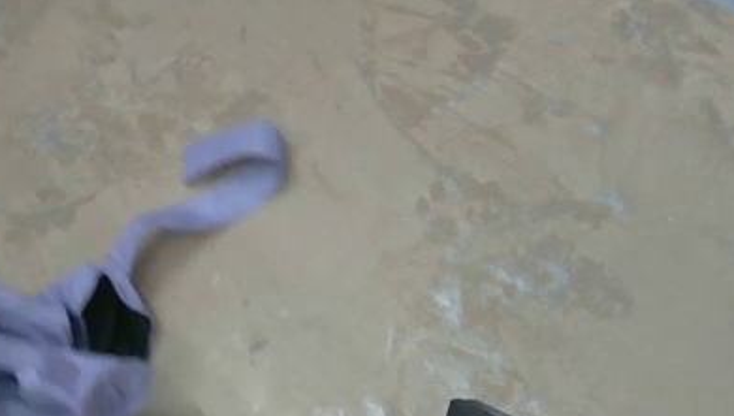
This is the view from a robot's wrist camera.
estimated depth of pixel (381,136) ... 0.52 m
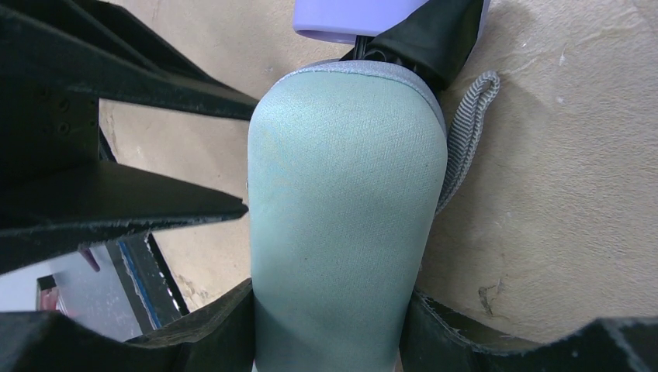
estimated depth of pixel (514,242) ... 0.12 m
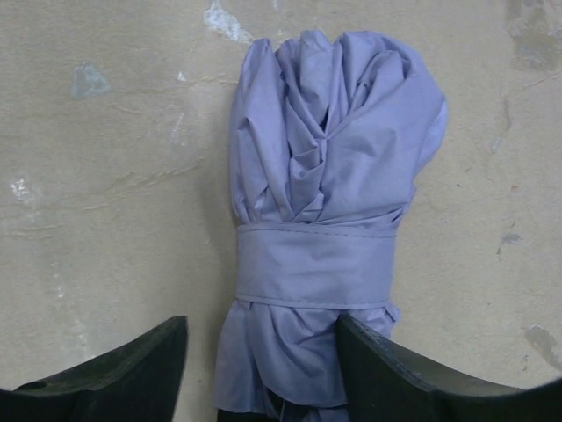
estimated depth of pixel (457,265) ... 0.21 m
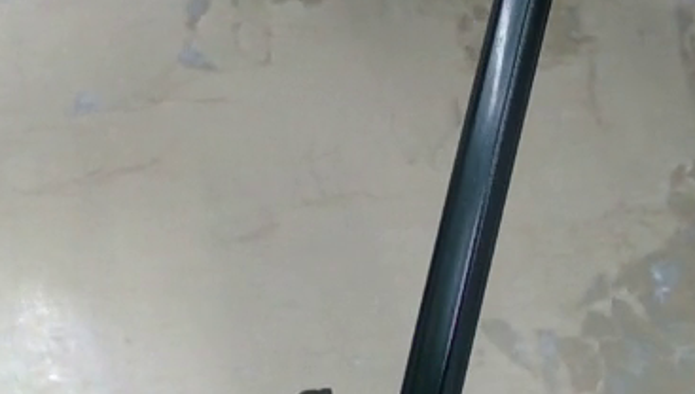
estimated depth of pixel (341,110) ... 0.47 m
